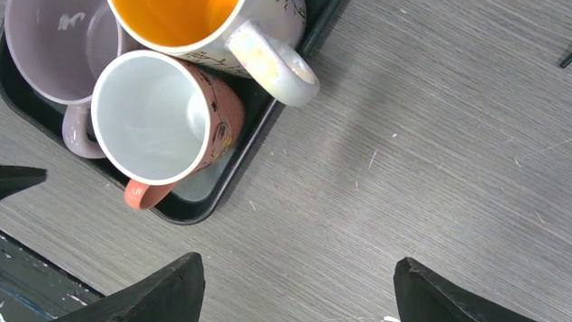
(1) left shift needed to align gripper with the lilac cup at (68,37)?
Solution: Yes
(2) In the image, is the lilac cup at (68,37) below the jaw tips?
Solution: No
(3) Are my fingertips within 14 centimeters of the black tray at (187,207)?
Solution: No
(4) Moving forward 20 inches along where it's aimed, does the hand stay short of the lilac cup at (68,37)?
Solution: No
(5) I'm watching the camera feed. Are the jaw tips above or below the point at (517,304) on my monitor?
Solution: Above
